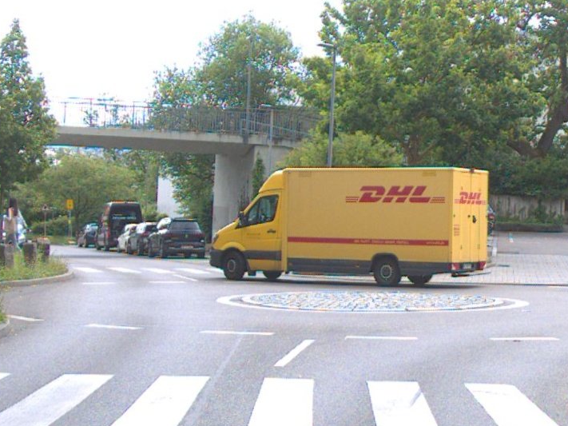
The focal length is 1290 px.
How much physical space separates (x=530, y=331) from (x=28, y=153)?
996 inches

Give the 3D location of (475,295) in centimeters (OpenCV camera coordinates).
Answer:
(404, 165, 2691)

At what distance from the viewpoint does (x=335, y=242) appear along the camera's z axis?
30.9 metres

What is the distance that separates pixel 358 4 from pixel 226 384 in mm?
50344

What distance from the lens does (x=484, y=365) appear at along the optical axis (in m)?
14.1

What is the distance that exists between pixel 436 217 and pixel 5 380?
1838 centimetres

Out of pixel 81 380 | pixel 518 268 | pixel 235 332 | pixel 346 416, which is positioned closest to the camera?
pixel 346 416

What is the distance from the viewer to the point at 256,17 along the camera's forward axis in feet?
235

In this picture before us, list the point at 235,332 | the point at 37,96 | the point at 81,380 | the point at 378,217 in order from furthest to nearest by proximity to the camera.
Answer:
the point at 37,96, the point at 378,217, the point at 235,332, the point at 81,380

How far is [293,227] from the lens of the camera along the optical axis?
103 feet

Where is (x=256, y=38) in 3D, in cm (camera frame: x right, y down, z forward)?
(-149, -925, 7226)

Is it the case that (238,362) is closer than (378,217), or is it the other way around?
(238,362)

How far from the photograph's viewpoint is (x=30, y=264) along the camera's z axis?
96.8 feet

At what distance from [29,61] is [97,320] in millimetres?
22997

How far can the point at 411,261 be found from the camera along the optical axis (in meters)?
29.8

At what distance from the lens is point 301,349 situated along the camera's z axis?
1547 cm

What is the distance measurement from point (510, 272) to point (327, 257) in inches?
257

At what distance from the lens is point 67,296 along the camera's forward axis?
24.8 meters

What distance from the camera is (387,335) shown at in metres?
17.3

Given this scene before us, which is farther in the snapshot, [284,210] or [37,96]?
[37,96]

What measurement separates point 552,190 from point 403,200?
33.1 metres

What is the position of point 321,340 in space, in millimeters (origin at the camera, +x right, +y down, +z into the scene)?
(490, 1572, 16696)

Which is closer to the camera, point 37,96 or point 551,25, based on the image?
point 37,96
